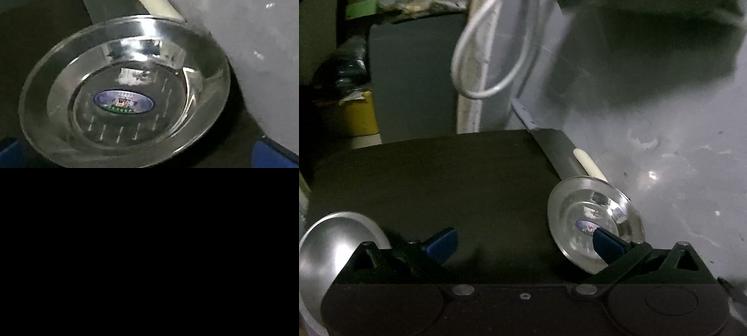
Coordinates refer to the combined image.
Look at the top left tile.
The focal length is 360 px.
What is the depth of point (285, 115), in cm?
19.4
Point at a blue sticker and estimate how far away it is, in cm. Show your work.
Pixel: (126, 93)
Opposite edges: (93, 100), (154, 104)
Size in pixels = √((154 - 93)² + (104 - 100)²) = 61 px
Real size ≈ 4.9 cm
Distance = focal length × real size / size in pixels = 360 × 4.9 / 61 = 28.9 cm
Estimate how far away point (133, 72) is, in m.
0.296
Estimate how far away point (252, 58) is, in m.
0.216
